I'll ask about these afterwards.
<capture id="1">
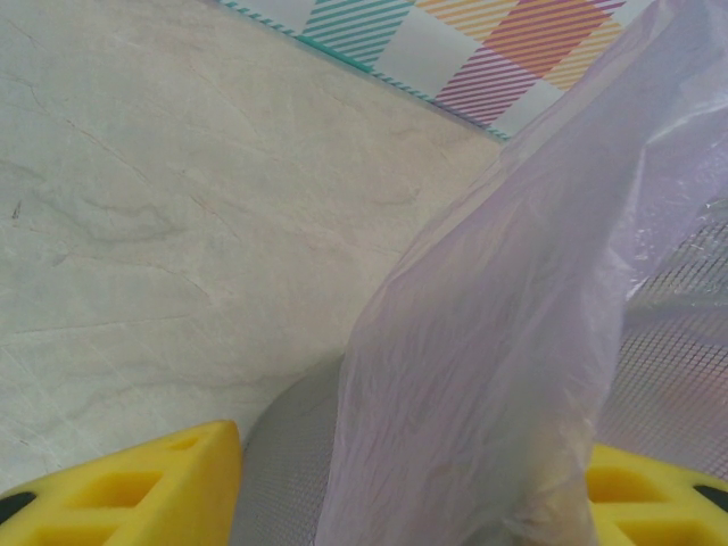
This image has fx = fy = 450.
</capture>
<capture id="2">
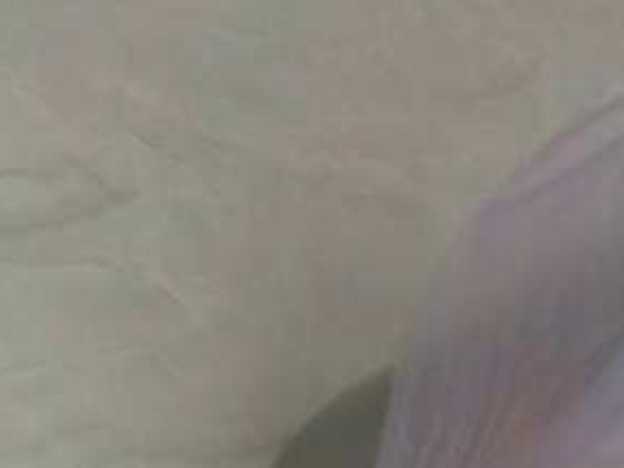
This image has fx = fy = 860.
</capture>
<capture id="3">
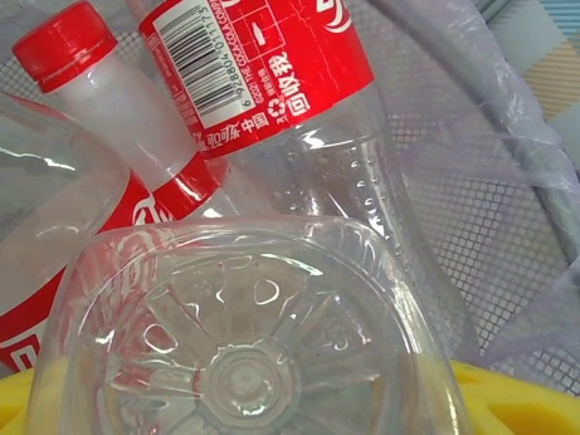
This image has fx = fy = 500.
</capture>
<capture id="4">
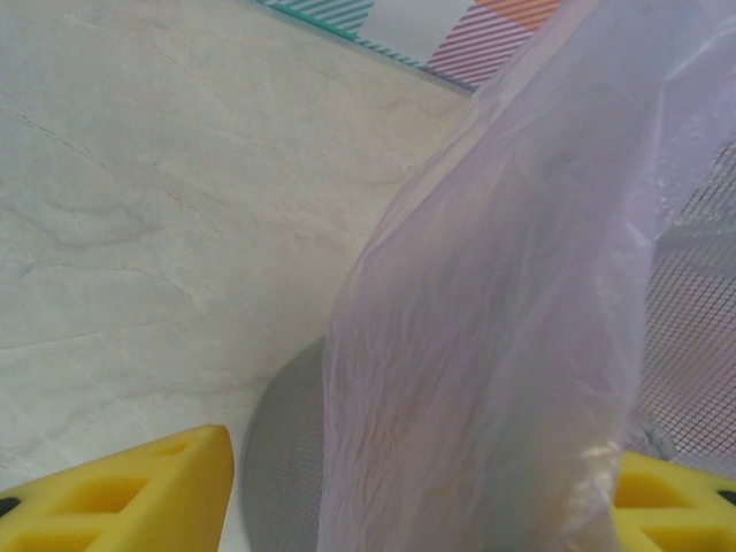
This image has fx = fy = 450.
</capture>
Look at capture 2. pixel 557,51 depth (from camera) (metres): 0.49
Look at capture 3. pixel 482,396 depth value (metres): 0.08
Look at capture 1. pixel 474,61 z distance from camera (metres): 0.50
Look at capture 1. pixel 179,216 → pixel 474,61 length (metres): 0.36
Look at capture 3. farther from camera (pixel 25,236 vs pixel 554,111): pixel 554,111
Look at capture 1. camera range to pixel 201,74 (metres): 0.40
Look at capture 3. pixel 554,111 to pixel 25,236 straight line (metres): 0.82
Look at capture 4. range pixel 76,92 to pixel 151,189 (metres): 0.09
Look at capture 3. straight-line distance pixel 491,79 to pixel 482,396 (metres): 0.14
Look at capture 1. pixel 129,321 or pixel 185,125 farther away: pixel 185,125
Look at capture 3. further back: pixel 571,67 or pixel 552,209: pixel 571,67
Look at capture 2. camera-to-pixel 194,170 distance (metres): 0.40
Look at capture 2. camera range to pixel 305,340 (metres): 0.39
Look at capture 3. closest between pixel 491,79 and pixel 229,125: pixel 229,125
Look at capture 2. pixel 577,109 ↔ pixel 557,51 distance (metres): 0.04
